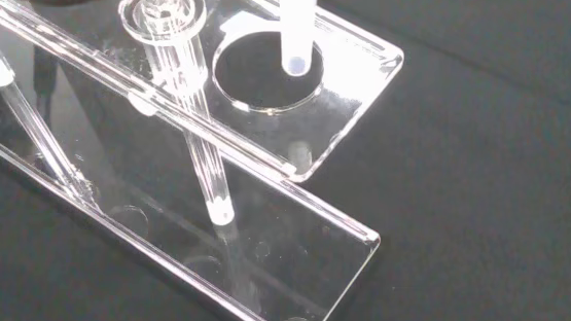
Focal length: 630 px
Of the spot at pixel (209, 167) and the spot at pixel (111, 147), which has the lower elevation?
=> the spot at pixel (111, 147)
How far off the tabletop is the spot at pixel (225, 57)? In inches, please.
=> about 7.4 inches
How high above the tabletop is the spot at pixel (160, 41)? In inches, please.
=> about 7.3 inches
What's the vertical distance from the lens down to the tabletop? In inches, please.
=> about 14.9 inches
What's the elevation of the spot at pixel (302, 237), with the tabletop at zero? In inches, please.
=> about 0.0 inches
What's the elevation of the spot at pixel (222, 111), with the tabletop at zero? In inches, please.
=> about 7.2 inches
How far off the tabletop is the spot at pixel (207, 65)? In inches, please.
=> about 7.3 inches
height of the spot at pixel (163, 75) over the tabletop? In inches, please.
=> about 6.9 inches
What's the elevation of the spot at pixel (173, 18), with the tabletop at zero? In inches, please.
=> about 7.4 inches
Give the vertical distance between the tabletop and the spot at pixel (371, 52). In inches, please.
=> about 7.4 inches
